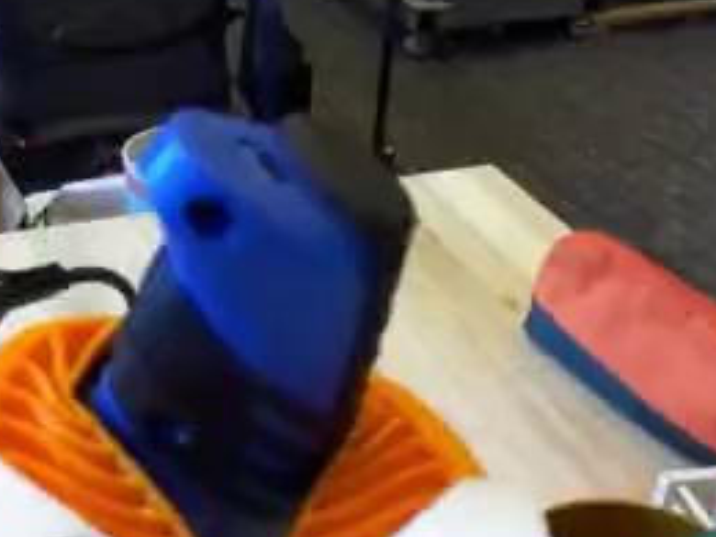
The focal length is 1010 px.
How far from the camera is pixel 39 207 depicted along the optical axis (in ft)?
3.690

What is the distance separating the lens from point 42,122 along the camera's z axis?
192.7cm

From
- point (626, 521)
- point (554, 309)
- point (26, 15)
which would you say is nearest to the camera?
point (626, 521)

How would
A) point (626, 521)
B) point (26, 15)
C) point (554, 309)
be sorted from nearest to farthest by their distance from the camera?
point (626, 521) → point (554, 309) → point (26, 15)

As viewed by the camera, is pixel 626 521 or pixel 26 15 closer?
pixel 626 521

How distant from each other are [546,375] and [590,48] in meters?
3.637

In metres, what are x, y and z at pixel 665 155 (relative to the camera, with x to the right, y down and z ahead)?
(0.967, -0.358, 3.379)

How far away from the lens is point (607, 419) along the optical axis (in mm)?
759

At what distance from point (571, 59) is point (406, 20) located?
65.8 cm

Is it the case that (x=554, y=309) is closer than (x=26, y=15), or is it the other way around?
(x=554, y=309)

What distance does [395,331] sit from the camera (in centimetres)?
83.0

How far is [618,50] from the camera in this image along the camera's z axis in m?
4.207

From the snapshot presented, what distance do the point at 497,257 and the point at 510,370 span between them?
6.71 inches

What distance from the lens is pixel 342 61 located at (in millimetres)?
3875

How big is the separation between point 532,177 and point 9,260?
8.095 feet

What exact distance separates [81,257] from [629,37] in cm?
383.7

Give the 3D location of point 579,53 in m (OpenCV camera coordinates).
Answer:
(0.859, -0.845, 4.147)

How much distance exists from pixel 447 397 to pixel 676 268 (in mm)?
2163

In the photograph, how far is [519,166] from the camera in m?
3.244

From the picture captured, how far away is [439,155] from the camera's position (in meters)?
3.265

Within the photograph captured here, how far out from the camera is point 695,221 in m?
3.005

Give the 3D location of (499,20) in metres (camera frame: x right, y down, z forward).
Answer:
(0.538, -0.962, 4.054)
